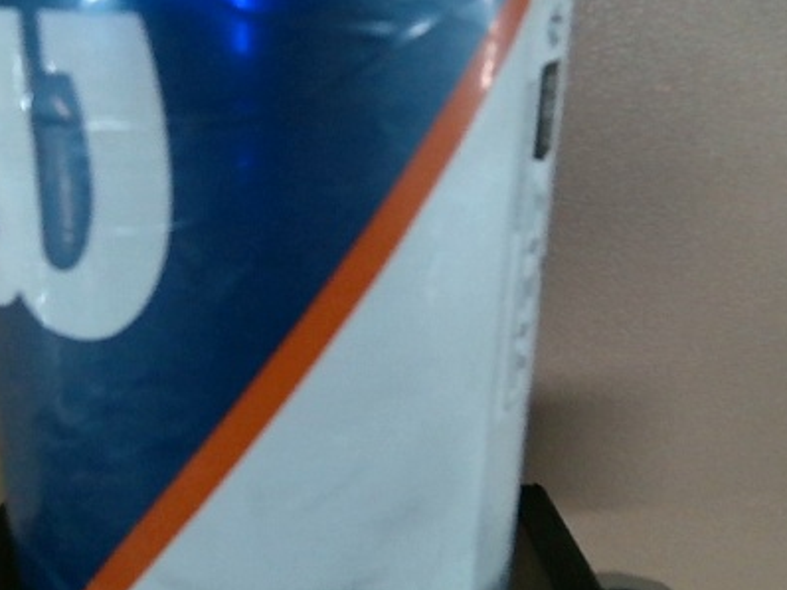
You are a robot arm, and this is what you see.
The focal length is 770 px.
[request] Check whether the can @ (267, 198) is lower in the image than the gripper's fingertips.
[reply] No.
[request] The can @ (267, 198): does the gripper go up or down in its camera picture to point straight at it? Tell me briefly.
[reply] The gripper should go up.
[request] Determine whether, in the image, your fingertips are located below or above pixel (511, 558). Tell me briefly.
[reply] The fingertips appear above pixel (511, 558) in the image.
